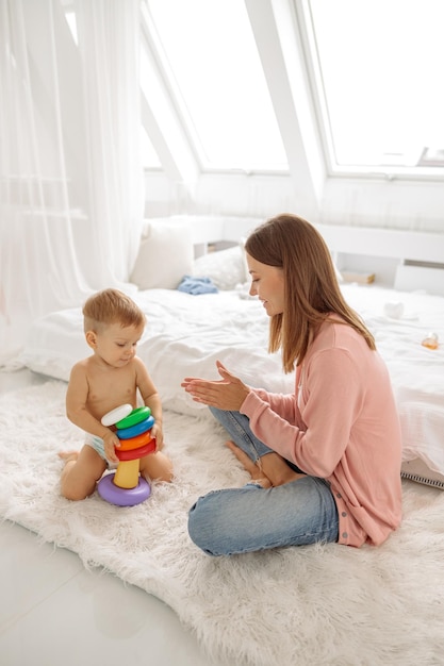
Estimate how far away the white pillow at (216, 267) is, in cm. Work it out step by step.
Edge pixels: (193, 268), (247, 268)
Real size: about 35.5 cm
Apparent size = 247 - 193 = 54 px
Focal length: about 510 px
Distance = focal length * real size / apparent size = 510 * 35.5 / 54 = 335.3 cm
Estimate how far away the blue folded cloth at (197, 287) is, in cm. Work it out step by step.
Edge pixels: (177, 285), (218, 289)
Real size: about 24.8 cm
Apparent size = sqrt((218 - 177)^2 + (289 - 285)^2) = 41 px
Distance = focal length * real size / apparent size = 510 * 24.8 / 41 = 308.5 cm
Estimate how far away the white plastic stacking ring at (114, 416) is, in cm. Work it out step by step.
Edge pixels: (102, 424), (131, 405)
Real size: about 9.1 cm
Apparent size = sqrt((131 - 102)^2 + (424 - 405)^2) = 35 px
Distance = focal length * real size / apparent size = 510 * 9.1 / 35 = 132.6 cm
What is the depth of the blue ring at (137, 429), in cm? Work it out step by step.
Edge pixels: (117, 436), (154, 421)
Real size: about 10.4 cm
Apparent size = sqrt((154 - 117)^2 + (436 - 421)^2) = 40 px
Distance = focal length * real size / apparent size = 510 * 10.4 / 40 = 132.6 cm
